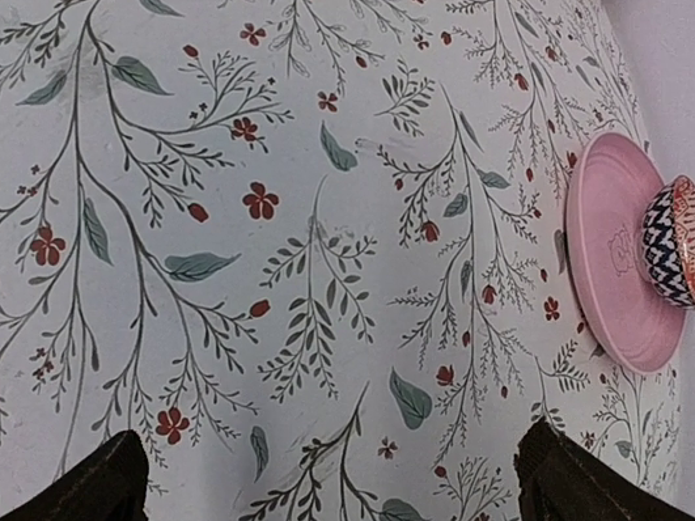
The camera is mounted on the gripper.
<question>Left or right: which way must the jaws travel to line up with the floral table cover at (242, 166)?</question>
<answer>Left.</answer>
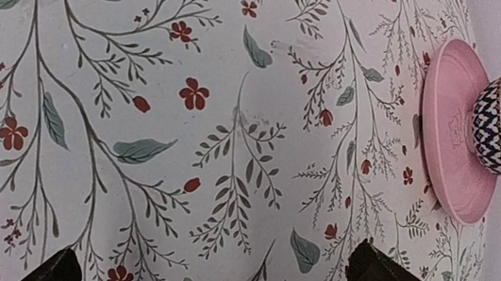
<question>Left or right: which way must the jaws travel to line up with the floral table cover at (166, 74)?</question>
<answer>Left.</answer>
